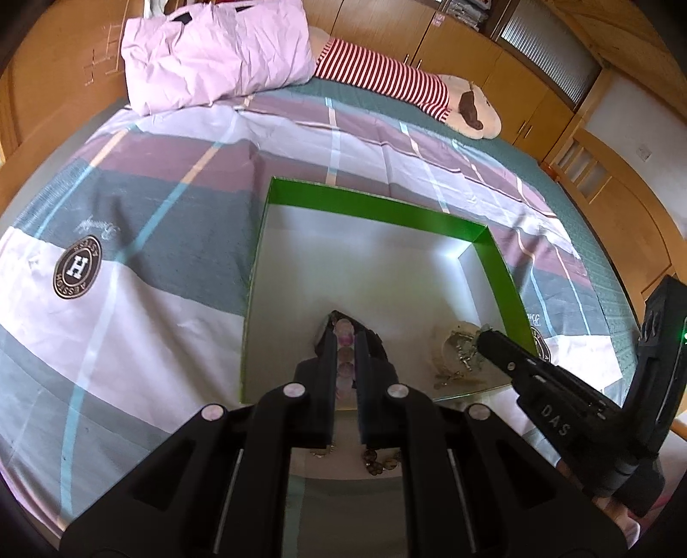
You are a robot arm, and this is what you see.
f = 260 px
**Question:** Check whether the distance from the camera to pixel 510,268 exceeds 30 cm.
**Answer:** Yes.

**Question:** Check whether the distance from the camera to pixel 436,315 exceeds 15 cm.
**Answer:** Yes.

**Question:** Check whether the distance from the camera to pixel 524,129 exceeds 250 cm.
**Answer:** No.

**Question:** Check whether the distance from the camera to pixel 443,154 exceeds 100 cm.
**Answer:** No.

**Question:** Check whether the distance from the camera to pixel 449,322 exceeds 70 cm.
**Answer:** No.

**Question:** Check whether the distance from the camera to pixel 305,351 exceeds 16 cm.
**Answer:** Yes.

